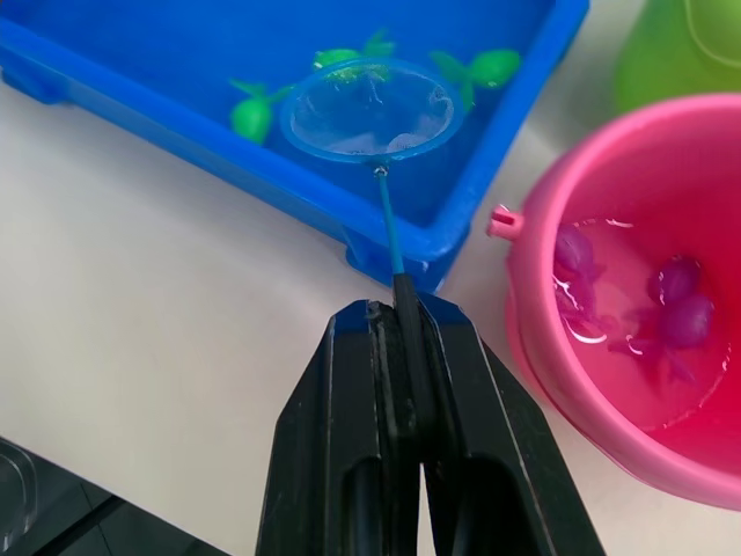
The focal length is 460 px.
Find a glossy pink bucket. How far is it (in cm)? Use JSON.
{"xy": [648, 465], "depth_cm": 11.3}
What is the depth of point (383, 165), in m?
0.178
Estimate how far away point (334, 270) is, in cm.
22.4
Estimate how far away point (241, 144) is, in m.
0.175
